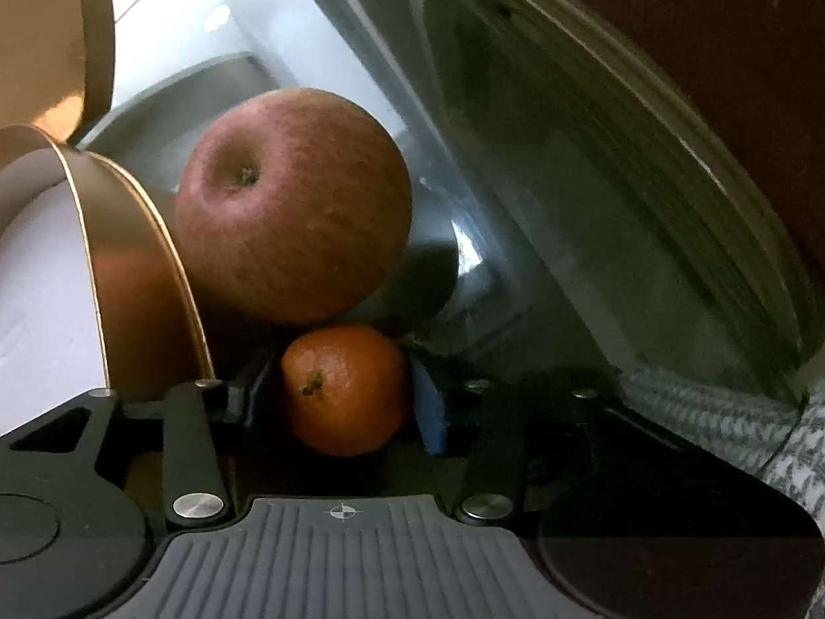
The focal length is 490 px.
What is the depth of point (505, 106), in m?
0.19
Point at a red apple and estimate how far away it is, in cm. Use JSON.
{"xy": [296, 186], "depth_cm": 12.7}
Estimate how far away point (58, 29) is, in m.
0.23
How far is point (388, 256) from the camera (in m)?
0.14
